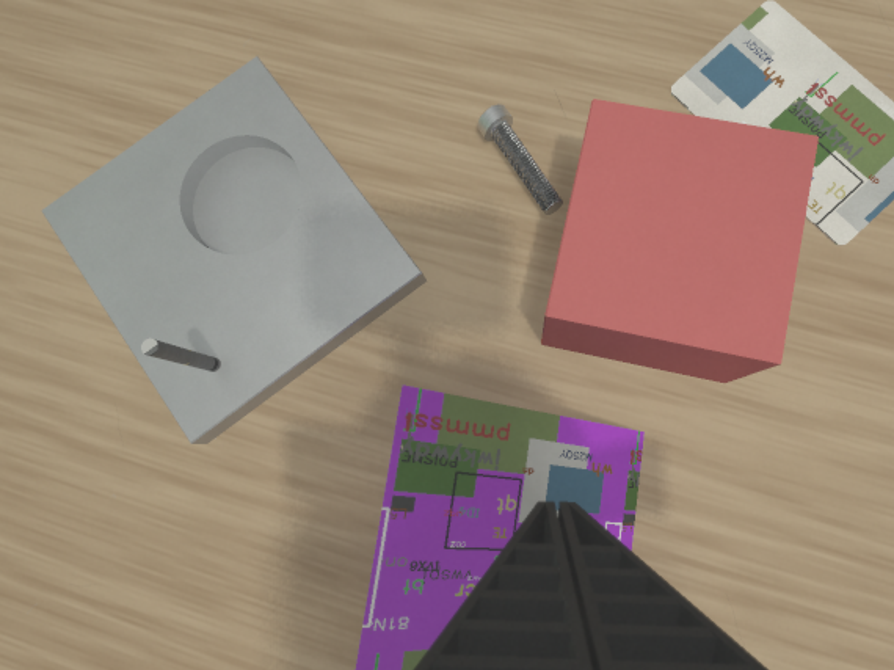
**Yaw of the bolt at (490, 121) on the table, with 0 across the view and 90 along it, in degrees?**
59°

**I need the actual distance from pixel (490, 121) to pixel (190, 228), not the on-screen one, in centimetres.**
11.8 centimeters

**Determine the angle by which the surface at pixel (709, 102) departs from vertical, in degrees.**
90°

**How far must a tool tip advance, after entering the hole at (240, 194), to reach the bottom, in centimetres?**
0.8 centimeters

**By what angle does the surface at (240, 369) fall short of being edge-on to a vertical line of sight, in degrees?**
90°

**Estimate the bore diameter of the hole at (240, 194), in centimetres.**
4.6 centimeters

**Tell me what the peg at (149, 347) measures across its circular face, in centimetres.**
0.5 centimeters

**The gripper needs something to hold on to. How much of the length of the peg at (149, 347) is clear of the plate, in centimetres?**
3.4 centimeters

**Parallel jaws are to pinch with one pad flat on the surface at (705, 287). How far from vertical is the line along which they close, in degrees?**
0°

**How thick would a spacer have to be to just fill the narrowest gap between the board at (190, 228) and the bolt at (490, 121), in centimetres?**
4.8 centimeters

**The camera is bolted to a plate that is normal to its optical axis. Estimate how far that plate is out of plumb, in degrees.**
75°

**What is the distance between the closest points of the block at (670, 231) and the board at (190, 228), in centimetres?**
4.6 centimeters

